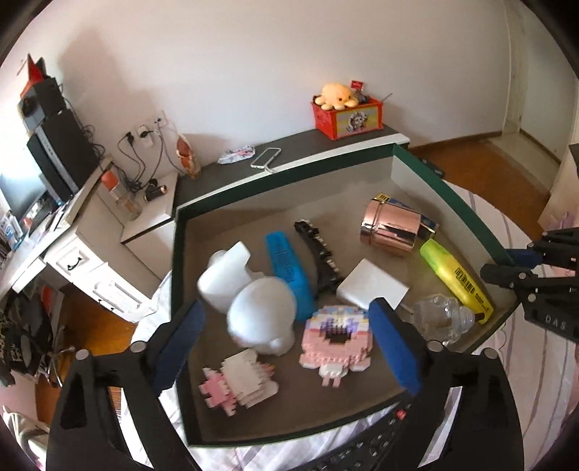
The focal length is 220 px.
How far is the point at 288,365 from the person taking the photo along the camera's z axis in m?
0.159

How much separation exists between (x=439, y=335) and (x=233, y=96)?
3.713 feet

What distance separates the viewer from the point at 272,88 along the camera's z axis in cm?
91.8

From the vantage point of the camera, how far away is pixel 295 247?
9.25 inches

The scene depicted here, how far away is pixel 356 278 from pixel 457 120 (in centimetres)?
215.3

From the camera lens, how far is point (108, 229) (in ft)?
2.415

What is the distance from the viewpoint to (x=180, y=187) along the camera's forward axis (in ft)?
3.283

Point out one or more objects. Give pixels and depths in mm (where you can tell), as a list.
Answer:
- copper tin (393, 228): 182 mm
- red toy box (347, 116): 920 mm
- blue comb (290, 272): 202 mm
- green-walled box (449, 196): 177 mm
- white figurine (253, 301): 133 mm
- clear bottle (443, 319)

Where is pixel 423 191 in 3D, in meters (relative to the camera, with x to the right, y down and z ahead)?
(0.158, -0.054, 0.214)

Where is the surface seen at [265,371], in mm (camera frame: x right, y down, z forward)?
(-14, 100, 147)

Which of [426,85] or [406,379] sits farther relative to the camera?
[426,85]

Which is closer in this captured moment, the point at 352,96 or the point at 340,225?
the point at 340,225

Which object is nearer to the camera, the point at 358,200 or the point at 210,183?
the point at 358,200

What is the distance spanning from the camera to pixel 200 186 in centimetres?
96.1

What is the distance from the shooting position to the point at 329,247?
0.744ft

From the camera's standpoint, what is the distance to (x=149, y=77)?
0.676 m

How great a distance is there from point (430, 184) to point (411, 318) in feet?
0.469

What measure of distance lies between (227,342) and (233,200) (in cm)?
15.1
